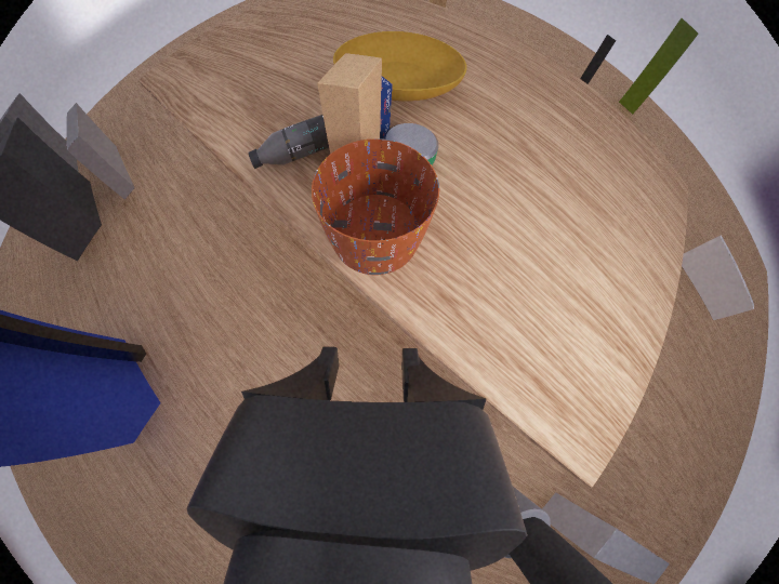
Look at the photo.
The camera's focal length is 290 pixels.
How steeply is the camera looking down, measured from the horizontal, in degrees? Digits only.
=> 76
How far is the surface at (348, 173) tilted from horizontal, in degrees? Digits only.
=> 88
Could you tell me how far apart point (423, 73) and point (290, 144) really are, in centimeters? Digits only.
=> 35
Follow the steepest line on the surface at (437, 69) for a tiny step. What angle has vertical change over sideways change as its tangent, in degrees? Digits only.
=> 34
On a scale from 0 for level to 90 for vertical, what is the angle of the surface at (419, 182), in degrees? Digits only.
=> 88
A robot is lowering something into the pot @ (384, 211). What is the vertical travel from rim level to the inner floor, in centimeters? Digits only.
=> 11
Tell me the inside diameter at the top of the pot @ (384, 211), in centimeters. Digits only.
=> 13
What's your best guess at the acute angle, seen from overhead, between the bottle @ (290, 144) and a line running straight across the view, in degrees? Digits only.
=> 25
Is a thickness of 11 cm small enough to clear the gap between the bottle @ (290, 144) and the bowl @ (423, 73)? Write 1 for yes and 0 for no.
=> 0
